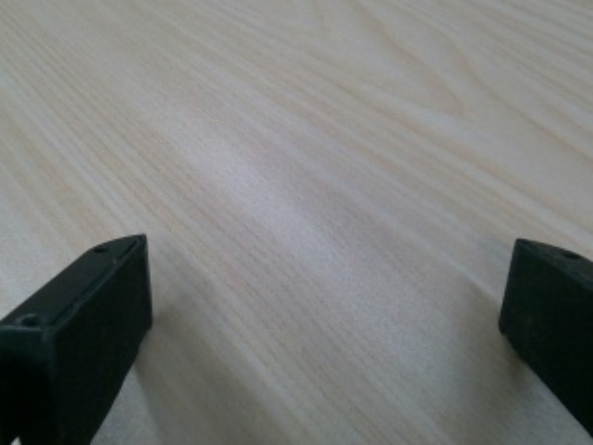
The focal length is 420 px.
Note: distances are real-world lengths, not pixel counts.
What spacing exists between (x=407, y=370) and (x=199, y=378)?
48 millimetres

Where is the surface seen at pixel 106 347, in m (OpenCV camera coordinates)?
(-0.031, 0.020, 0.067)

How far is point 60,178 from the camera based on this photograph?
0.392 ft

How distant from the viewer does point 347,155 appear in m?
0.13

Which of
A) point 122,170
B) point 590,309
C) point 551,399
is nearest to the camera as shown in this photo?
point 590,309

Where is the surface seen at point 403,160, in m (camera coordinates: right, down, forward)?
(0.032, -0.018, 0.125)

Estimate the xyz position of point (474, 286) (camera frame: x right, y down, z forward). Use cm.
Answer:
(4.5, 1.6, 10.7)

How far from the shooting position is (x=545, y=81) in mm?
143

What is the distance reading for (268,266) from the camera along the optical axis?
108 millimetres

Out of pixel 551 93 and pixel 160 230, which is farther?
pixel 551 93

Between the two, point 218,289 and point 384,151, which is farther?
point 384,151

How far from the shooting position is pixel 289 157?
12.5cm

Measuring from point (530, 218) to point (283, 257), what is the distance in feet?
0.23

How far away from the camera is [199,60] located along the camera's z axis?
144 mm

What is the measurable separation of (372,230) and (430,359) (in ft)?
0.12

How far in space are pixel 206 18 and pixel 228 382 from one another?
0.13m

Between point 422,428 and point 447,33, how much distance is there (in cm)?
13.3

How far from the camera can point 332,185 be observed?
0.12 metres

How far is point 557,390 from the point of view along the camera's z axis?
0.07 m

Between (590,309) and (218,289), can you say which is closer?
(590,309)

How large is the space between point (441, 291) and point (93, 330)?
0.08 metres

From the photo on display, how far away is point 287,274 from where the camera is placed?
107 millimetres

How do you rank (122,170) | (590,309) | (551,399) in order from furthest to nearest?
(122,170) → (551,399) → (590,309)
